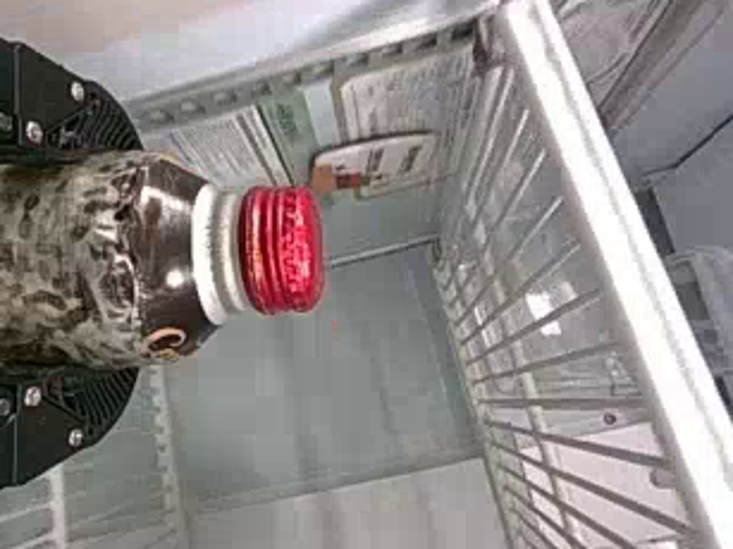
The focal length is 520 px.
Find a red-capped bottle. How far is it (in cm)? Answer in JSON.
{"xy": [87, 263], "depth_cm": 12.8}
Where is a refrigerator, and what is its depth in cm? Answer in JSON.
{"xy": [290, 423], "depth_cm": 47.8}
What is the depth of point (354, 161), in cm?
28.5
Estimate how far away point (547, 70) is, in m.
0.153
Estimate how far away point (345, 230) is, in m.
0.399
